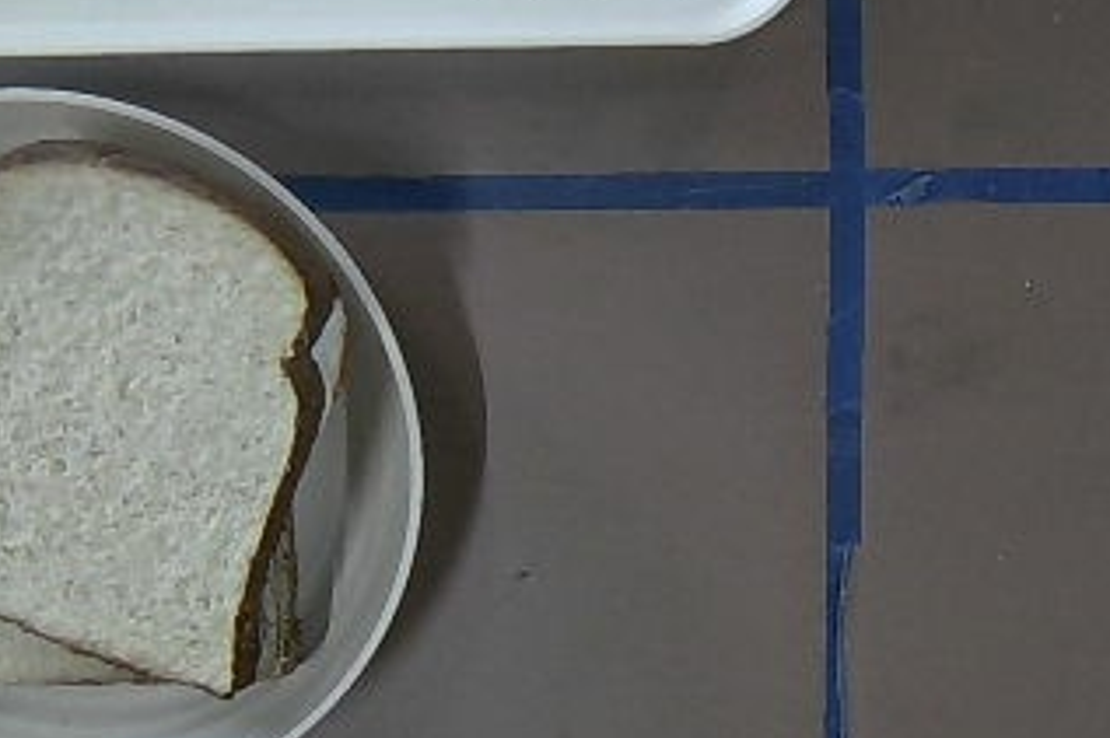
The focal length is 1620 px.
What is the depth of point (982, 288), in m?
0.46
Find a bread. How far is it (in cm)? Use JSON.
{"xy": [110, 393], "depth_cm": 42.8}
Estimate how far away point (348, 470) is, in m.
0.46
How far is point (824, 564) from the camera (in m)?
0.47
